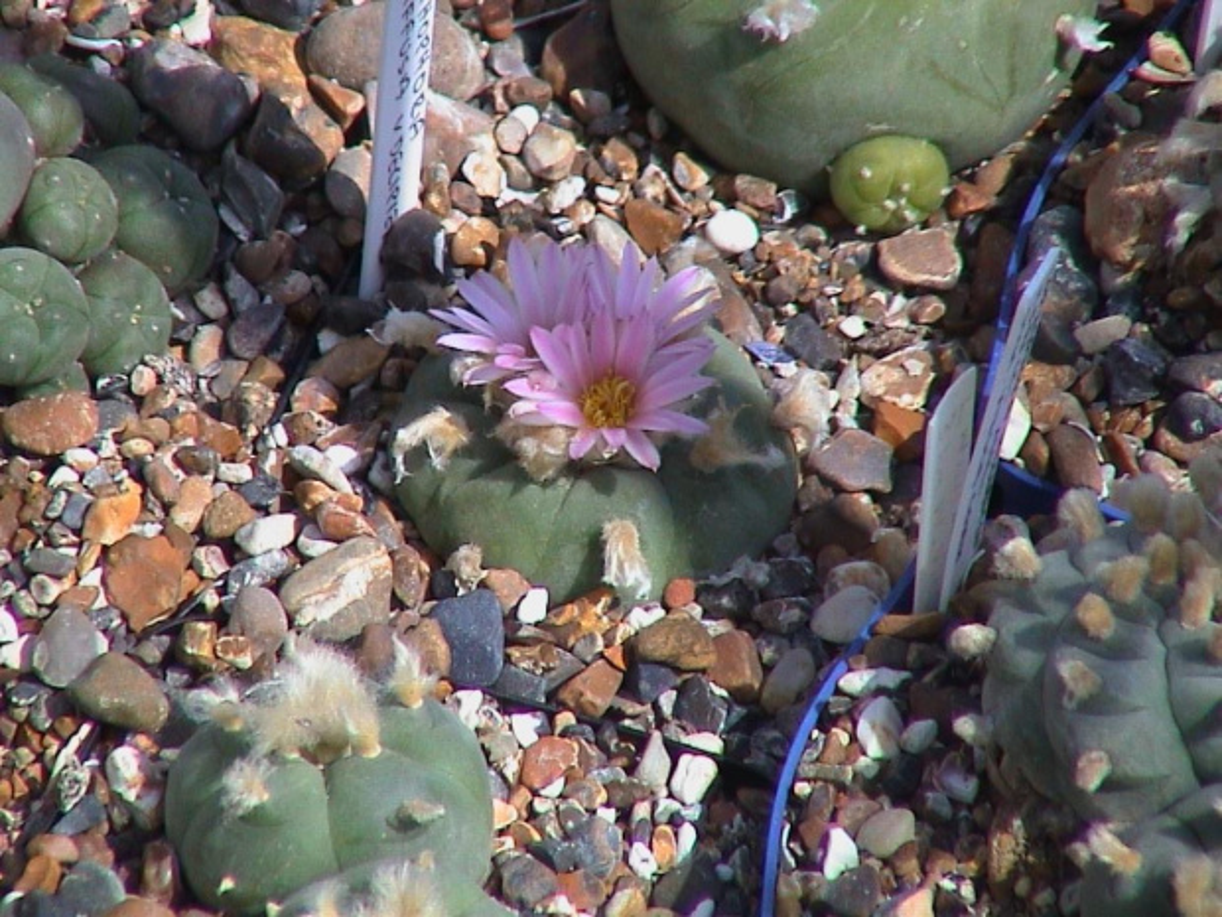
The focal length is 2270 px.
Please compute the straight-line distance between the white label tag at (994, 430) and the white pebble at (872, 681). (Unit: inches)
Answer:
2.0 in
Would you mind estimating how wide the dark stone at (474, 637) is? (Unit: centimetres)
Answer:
1.1 cm
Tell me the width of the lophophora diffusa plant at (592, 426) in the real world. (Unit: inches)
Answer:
2.9 in
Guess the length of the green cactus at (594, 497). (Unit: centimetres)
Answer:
7.4 cm
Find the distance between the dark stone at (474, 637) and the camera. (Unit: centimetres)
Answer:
41.7 cm
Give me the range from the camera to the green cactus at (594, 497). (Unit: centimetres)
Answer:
41.6 cm
